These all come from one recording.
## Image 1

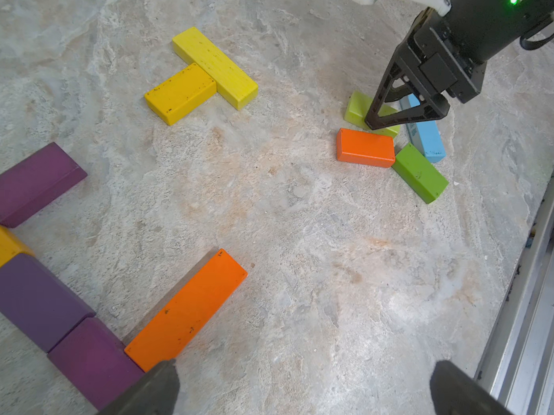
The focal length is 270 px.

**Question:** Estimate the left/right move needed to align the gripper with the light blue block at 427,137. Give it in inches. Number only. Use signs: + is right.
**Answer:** 5.3

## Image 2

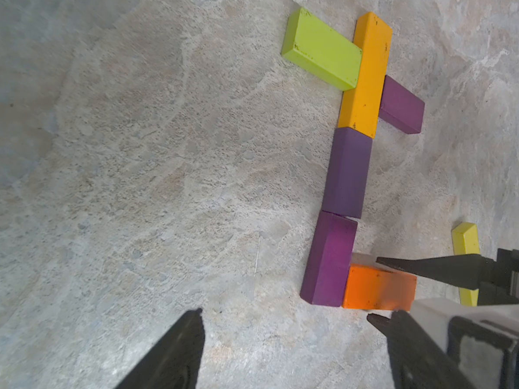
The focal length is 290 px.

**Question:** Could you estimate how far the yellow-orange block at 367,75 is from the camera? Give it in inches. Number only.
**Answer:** 8.9

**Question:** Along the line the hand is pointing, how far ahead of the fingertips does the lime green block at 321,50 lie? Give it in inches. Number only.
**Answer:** 5.7

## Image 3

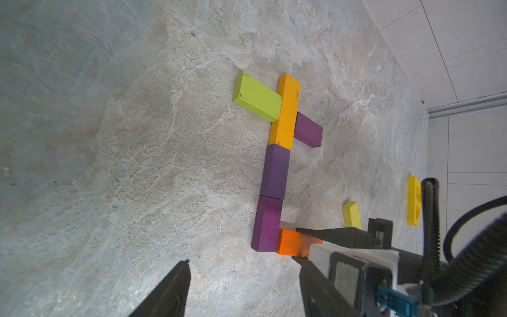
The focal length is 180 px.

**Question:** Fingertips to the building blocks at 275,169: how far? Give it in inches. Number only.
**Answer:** 5.2

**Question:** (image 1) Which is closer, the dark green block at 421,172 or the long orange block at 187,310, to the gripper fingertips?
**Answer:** long orange block

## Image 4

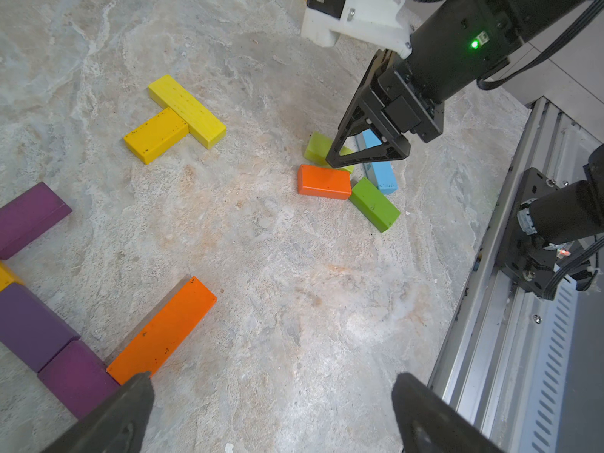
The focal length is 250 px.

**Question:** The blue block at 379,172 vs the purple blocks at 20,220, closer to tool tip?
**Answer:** purple blocks

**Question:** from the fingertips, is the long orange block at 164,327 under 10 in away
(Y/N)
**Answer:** Y.

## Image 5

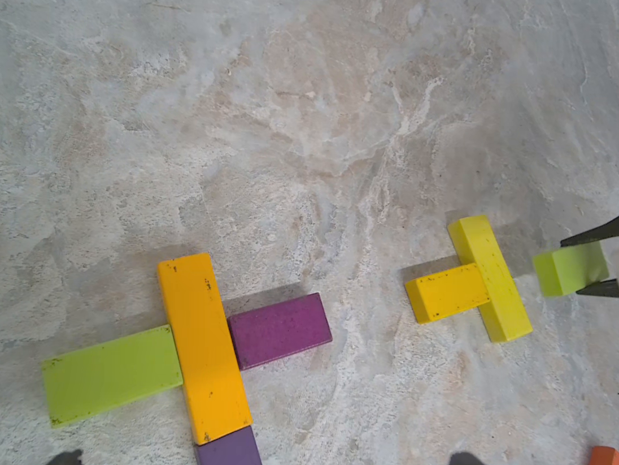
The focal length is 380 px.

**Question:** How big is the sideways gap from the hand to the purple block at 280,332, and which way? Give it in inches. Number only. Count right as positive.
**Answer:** 0.3

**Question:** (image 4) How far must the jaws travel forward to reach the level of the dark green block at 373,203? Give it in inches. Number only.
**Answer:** 8.4

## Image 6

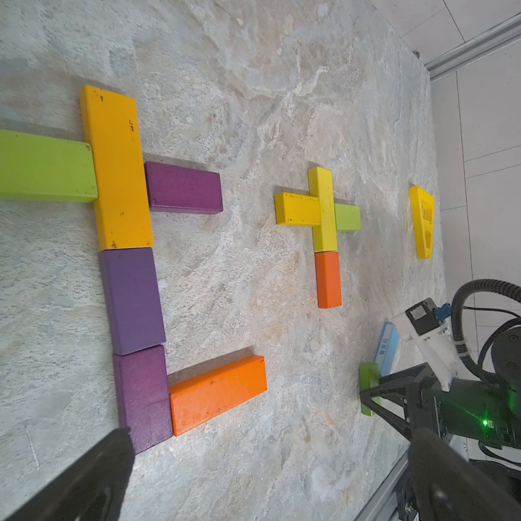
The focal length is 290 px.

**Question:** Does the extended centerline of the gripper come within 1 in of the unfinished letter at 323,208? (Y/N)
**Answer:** N.

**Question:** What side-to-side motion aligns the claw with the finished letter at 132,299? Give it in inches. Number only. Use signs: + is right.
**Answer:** -3.4

